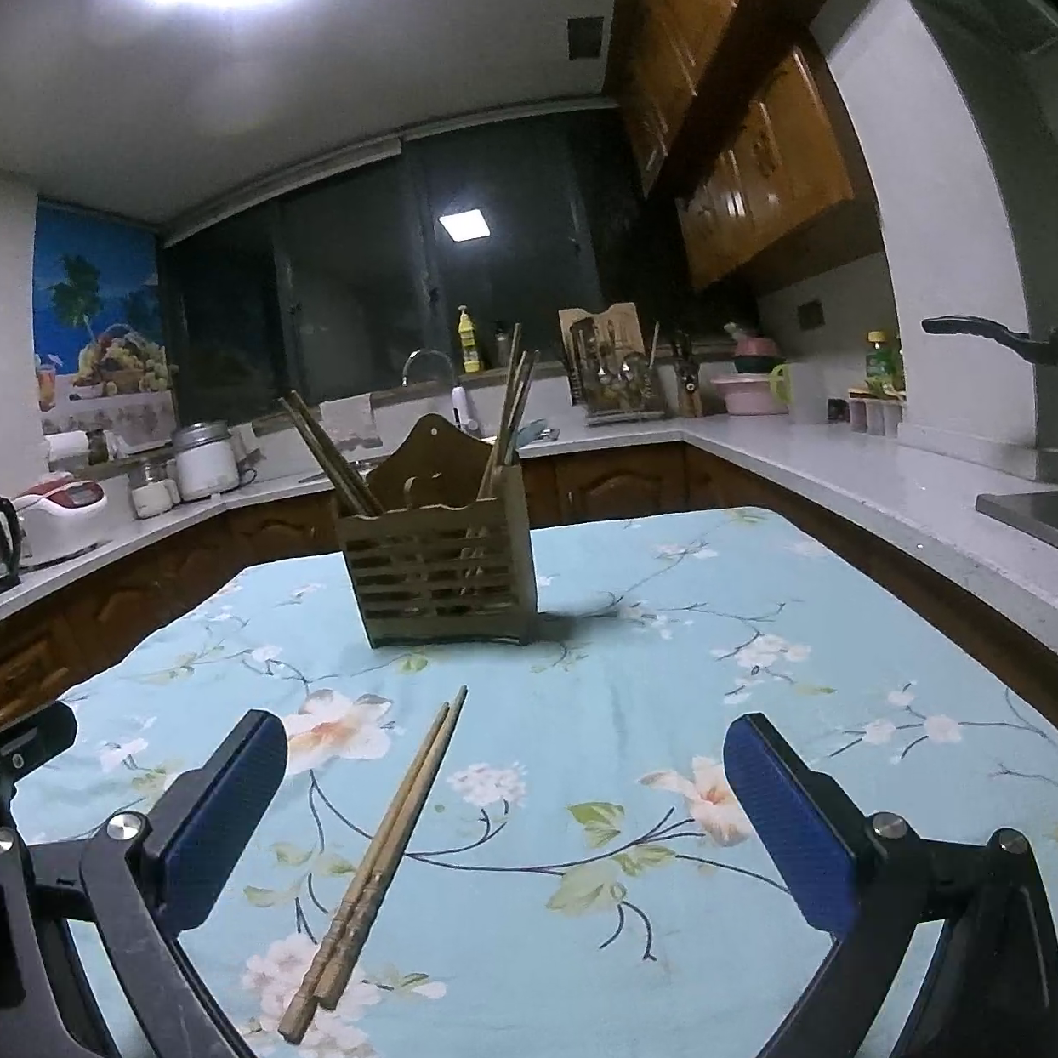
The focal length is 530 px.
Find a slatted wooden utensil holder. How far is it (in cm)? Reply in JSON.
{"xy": [441, 565], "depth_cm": 40.7}
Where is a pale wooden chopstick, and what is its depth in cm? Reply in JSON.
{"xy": [338, 971], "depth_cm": 14.9}
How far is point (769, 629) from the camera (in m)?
0.353
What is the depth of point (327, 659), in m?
0.429
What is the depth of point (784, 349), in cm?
161.7
